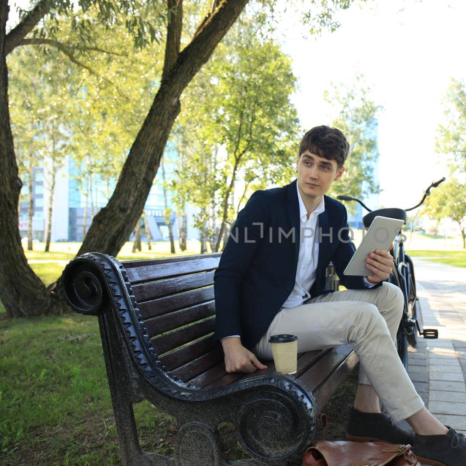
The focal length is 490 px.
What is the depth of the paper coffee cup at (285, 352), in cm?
176.8
